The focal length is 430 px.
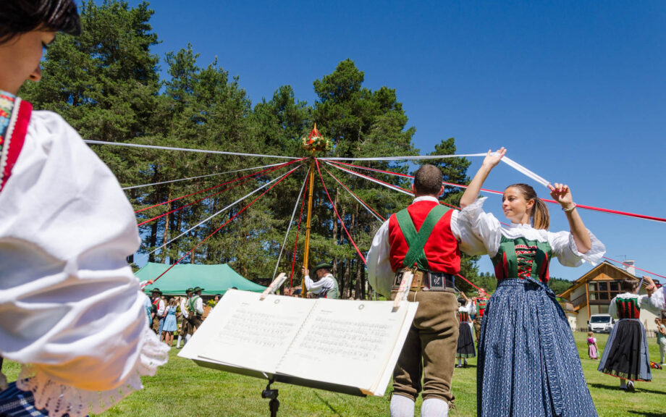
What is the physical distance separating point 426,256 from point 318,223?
26091 mm

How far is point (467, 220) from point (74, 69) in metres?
26.3

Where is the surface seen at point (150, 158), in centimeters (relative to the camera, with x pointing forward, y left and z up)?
(2480, 1039, 283)

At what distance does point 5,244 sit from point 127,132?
26269mm

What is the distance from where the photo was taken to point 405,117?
1220 inches

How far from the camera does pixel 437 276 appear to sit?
2719 millimetres

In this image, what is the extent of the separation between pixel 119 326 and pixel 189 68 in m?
30.4

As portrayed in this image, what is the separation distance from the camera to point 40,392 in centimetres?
83

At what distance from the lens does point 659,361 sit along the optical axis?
15.0m

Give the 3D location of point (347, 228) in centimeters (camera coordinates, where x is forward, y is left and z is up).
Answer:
(2836, -97, -130)

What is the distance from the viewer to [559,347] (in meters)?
2.46

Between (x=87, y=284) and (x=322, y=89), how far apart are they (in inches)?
1215

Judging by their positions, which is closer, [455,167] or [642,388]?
[642,388]

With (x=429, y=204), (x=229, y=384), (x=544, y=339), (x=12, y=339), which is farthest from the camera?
(x=229, y=384)

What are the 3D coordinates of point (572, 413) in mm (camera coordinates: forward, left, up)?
(2289, -1264, -1081)

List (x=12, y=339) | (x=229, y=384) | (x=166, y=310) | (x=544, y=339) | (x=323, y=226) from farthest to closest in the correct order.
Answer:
(x=323, y=226) → (x=166, y=310) → (x=229, y=384) → (x=544, y=339) → (x=12, y=339)

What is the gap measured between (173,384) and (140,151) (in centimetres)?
2120

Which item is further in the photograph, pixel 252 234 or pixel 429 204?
pixel 252 234

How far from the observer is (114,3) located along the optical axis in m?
25.4

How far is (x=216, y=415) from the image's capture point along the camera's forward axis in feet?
13.2

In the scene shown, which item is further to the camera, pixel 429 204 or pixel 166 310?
pixel 166 310

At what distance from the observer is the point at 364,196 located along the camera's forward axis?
2506 centimetres

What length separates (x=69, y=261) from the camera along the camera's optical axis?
0.69 m
